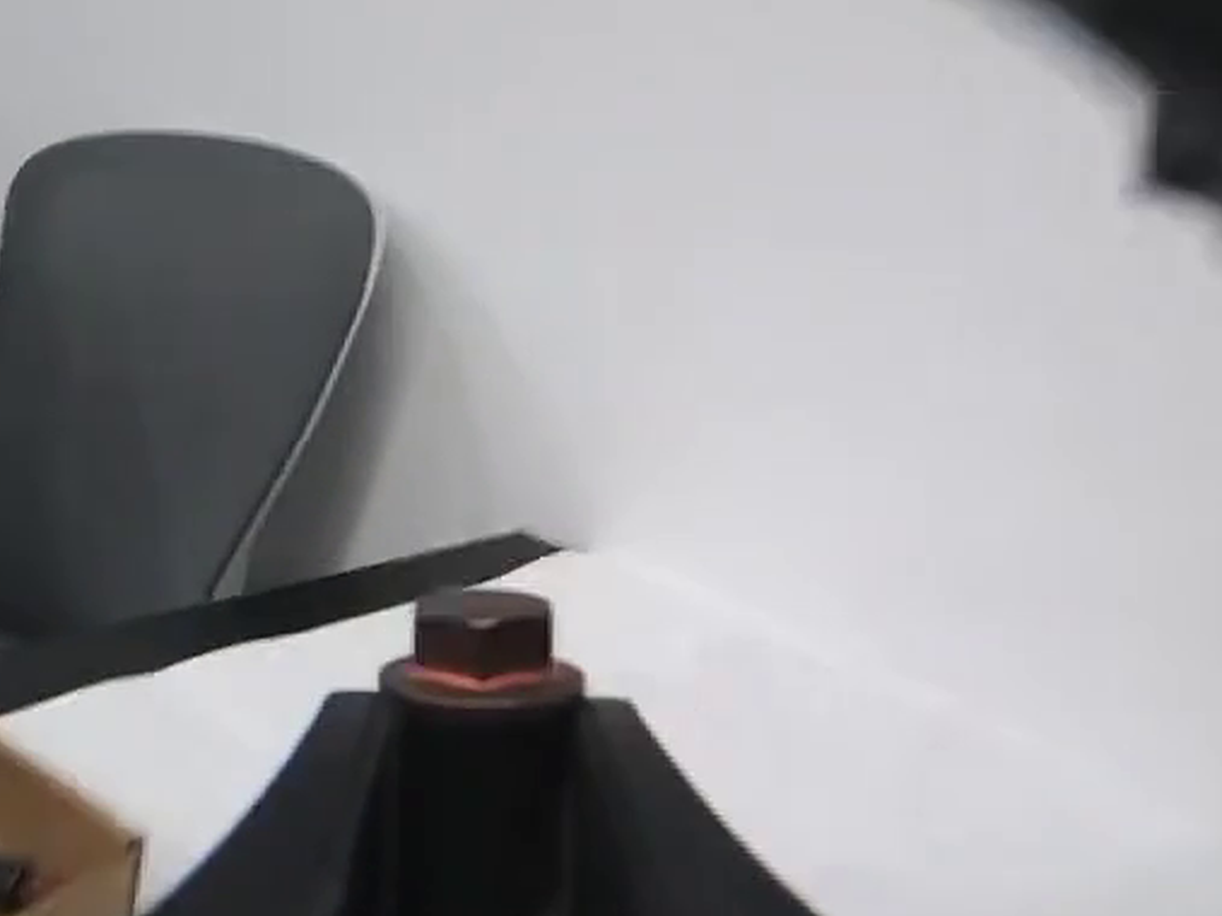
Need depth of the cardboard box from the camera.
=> 421 mm
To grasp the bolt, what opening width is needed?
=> 13 mm
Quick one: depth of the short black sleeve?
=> 107 mm
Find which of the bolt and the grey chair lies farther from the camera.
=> The grey chair
